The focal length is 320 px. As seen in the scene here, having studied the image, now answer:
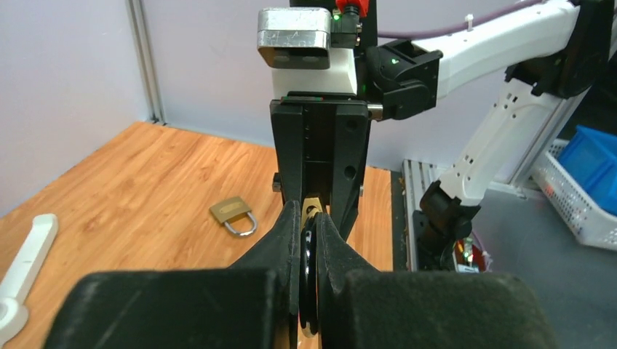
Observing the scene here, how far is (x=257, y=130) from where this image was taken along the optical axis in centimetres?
89.6

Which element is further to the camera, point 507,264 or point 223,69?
point 223,69

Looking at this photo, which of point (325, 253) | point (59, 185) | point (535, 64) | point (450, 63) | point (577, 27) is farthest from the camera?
point (59, 185)

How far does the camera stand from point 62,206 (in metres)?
0.588

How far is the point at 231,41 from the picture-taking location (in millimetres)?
759

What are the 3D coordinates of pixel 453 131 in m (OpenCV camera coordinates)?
(0.353, -0.116, 0.792)

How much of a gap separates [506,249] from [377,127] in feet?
1.328

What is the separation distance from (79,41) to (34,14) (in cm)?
9.2

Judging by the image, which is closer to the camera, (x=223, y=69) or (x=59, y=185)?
(x=59, y=185)

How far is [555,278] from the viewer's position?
59.3 centimetres

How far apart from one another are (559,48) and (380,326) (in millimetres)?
459

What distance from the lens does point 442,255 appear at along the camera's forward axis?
579mm

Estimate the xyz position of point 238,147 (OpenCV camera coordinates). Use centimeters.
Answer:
(-19.7, -7.9, 81.7)

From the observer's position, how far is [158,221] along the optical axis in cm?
59.1

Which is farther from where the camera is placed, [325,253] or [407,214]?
[407,214]

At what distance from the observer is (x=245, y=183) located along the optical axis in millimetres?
707

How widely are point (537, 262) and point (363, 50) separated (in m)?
0.594

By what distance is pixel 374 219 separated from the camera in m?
0.667

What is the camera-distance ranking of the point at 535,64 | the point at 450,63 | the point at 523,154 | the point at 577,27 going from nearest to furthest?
the point at 450,63, the point at 577,27, the point at 535,64, the point at 523,154

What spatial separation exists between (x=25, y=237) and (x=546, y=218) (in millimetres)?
1057

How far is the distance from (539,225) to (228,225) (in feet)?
2.254

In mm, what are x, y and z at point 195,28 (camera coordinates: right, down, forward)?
(-288, -361, 756)

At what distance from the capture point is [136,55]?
31.61 inches
